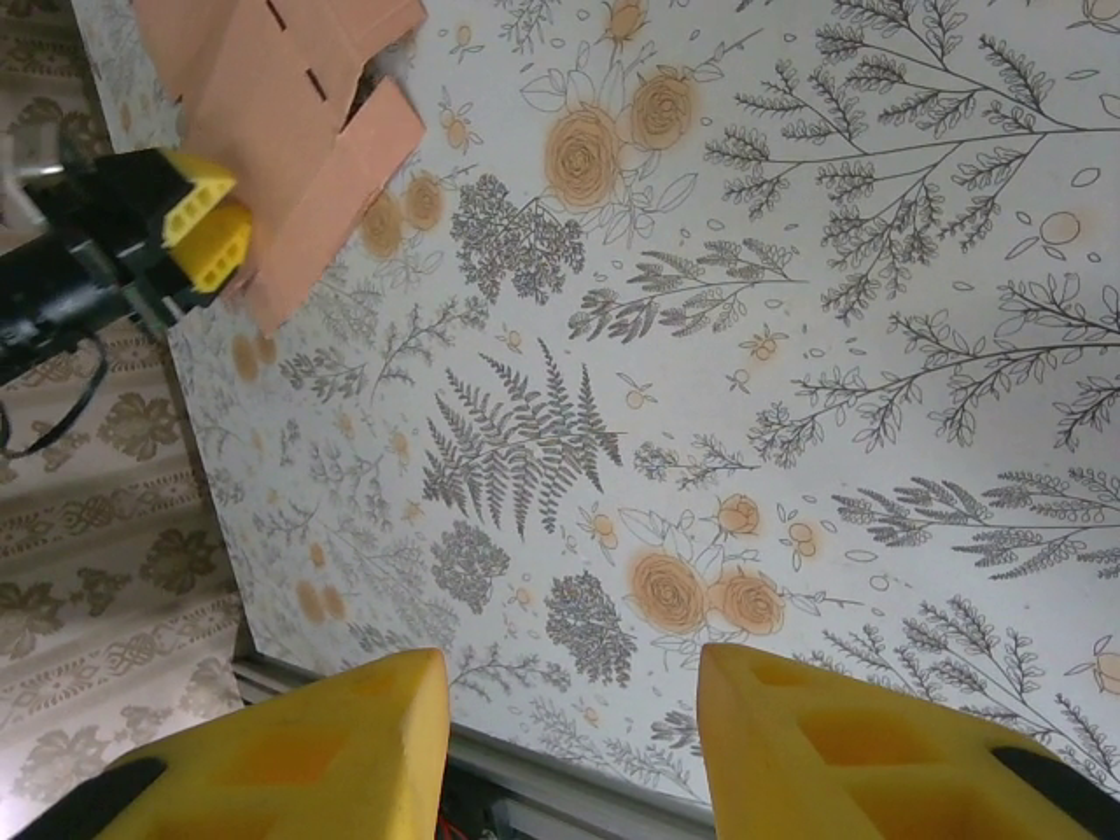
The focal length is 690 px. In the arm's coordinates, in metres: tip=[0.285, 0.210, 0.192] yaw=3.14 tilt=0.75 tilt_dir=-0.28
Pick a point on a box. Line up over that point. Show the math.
Box: pixel (289, 105)
Going straight down, the gripper lands at: (930, 418)
Offset right in the image ≈ -0.336 m
Offset up in the image ≈ 0.136 m
Image right, in the arm's axes = (cos(yaw), sin(yaw)) = (cos(3.14), sin(3.14)) = (-1.000, 0.002)
Image up, in the arm's axes = (-sin(yaw), cos(yaw)) = (-0.002, -1.000)
Move = offset right · image right + offset up · image up = -0.336 · (-1.000, 0.002) + 0.136 · (-0.002, -1.000) = (0.336, -0.137) m
Goal = tip + move = (0.285, 0.210) + (0.336, -0.137) = (0.621, 0.073) m
Length of the move = √(0.336² + (-0.137)²) = 0.363 m
Lined up before the move (within 0.02 m)? 0.363 ≥ 0.02, so no
